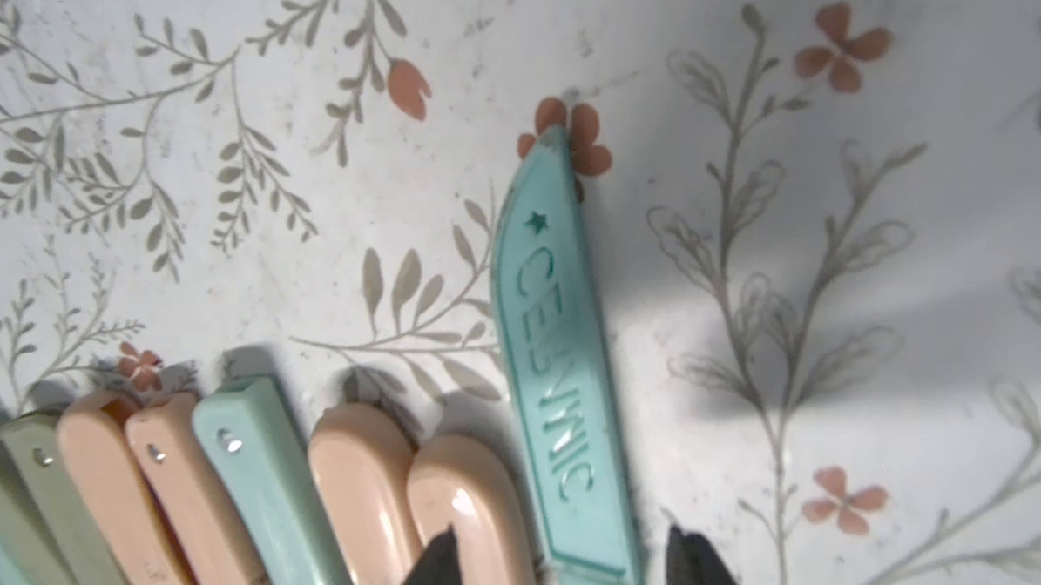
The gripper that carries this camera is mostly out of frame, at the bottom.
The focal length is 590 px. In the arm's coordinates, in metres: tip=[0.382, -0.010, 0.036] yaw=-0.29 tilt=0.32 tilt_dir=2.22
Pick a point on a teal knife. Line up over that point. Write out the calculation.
Teal knife: at (560, 374)
Spot straight below the gripper: (606, 481)
Gap right in the image: about -0.009 m
Gap up in the image: about 0.020 m
Image right, in the arm's axes = (cos(yaw), sin(yaw)) = (cos(-0.29), sin(-0.29)) = (0.958, -0.286)
Image up, in the arm's axes = (-sin(yaw), cos(yaw)) = (0.286, 0.958)
Move = gap right * image right + gap up * image up = -0.009 * (0.958, -0.286) + 0.020 * (0.286, 0.958) = (-0.003, 0.022) m
Target = tip + move = (0.382, -0.010) + (-0.003, 0.022) = (0.379, 0.012) m
Distance to move = sqrt((-0.003)^2 + 0.022^2) = 0.022 m
Lined up before moving (within 0.02 m)? 0.022 >= 0.02, so no
